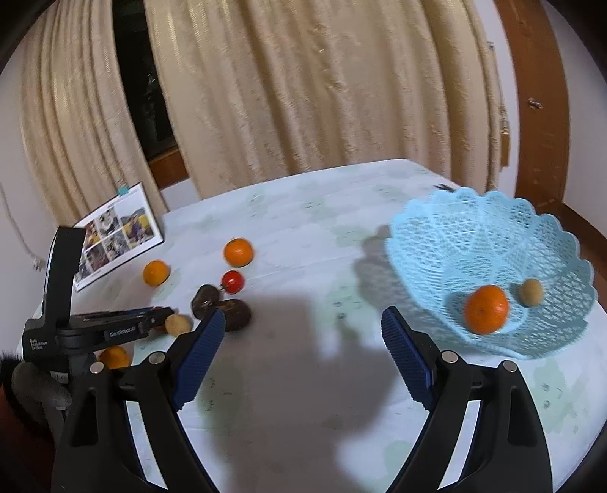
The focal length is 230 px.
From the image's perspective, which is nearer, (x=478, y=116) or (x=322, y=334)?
(x=322, y=334)

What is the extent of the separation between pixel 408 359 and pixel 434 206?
0.662ft

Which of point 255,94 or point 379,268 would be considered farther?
point 255,94

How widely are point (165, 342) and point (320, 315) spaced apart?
0.563ft

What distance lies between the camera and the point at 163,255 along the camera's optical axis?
1.257 ft

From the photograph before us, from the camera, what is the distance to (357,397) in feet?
0.435

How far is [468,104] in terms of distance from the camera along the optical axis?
1.787 ft

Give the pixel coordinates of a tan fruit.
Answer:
(530, 292)

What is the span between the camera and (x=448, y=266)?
20.4 cm

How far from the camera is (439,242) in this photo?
219 mm

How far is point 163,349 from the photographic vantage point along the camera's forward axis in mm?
200

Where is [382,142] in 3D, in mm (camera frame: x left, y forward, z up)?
(-293, 736, 378)

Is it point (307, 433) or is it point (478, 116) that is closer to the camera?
point (307, 433)

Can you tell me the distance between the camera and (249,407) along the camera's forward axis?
0.141 m

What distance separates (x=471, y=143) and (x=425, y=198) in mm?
598

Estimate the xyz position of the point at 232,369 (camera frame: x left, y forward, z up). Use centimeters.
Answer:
(5.8, 17.2, -10.3)

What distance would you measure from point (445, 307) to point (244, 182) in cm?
67.2

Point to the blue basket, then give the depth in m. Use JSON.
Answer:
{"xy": [489, 235], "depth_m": 0.203}

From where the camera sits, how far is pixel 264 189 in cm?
49.3
